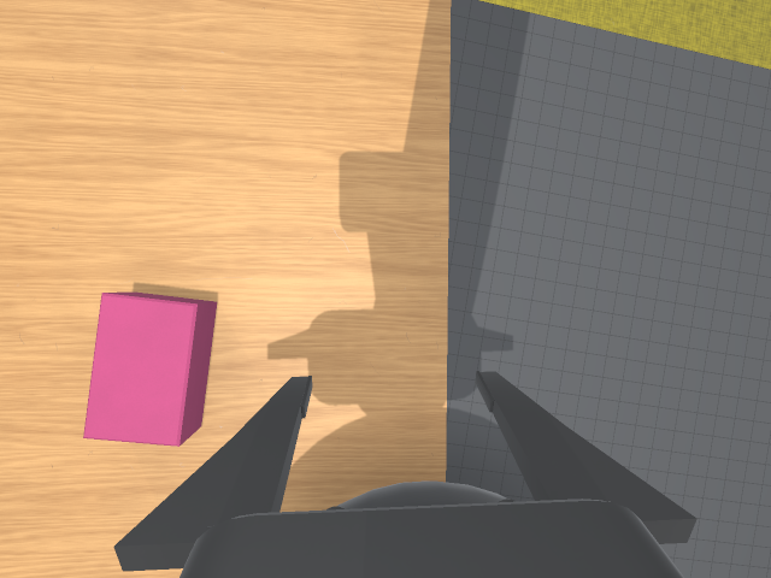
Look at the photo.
<question>how far is the point at (530, 260) in front of gripper along the direction its pointing
Tell me briefly.</question>
<answer>About 0.081 metres along the axis.</answer>
<question>Which way to the block @ (149, 369) from the tool tip, left or right? Tell me briefly.</question>
<answer>Left for the block @ (149, 369).</answer>
<question>Please say distance from gripper finger tip until the point at (17, 502). Tell me briefly.</question>
<answer>Around 0.221 metres, I'd say.</answer>
<question>Vertical misalignment, gripper frame, to the point at (730, 460): how much and which way? Tell me briefly.</question>
<answer>Roughly 0.097 metres down.</answer>
<question>please estimate depth for the block @ (149, 369)
Tell me briefly.</question>
<answer>Depth: 0.171 metres.</answer>
<question>How much higher or lower than the tool line is the point at (530, 260), as seen by the wrist camera? Tell me briefly.</question>
<answer>Roughly 0.025 metres up.</answer>
<question>If the hand keeps moving straight where it points, how far until the fingertips are level with the point at (730, 460)? Tell me briefly.</question>
<answer>About 0.043 metres along the axis.</answer>
<question>Find the left/right offset of the point at (730, 460) relative to the tips of the gripper. Tell me briefly.</question>
<answer>Close to 0.216 metres right.</answer>
